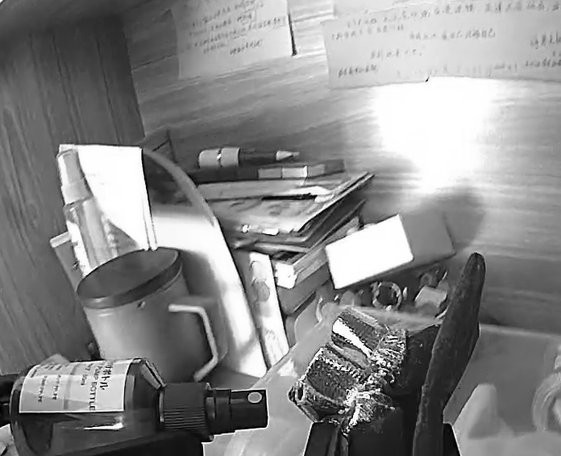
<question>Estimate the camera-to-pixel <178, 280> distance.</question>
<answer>around 38.3 cm</answer>
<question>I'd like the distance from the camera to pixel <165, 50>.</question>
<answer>around 51.3 cm</answer>
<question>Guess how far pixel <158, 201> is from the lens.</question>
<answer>around 39.4 cm</answer>
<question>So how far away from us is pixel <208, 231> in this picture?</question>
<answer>around 36.8 cm</answer>
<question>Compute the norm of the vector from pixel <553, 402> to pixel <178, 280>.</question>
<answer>around 28.0 cm</answer>
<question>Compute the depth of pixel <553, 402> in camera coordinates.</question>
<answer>around 22.8 cm</answer>
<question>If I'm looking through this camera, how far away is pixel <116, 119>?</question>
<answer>around 54.6 cm</answer>
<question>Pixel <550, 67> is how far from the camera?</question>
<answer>around 29.5 cm</answer>
